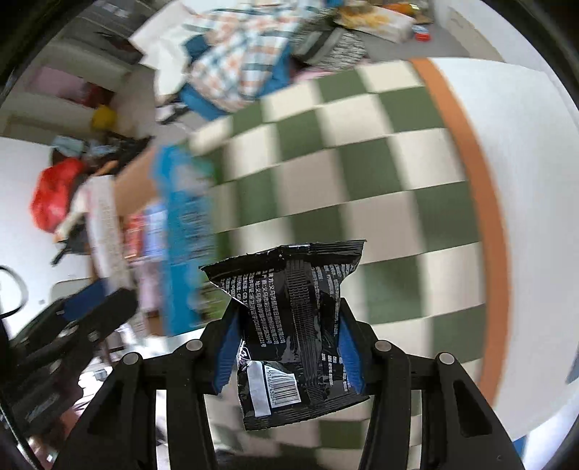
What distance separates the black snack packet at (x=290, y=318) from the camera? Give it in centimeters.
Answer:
Roughly 9.7 centimeters.
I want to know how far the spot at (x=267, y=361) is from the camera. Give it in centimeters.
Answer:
The depth is 9.6 centimeters.
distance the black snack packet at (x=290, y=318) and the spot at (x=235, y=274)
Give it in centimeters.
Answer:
Roughly 3.2 centimeters.
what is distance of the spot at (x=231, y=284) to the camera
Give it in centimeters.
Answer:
About 9.9 centimeters.
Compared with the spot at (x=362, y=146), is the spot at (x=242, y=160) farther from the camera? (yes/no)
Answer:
yes
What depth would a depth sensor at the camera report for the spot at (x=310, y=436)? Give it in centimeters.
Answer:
25.3 centimeters from the camera.
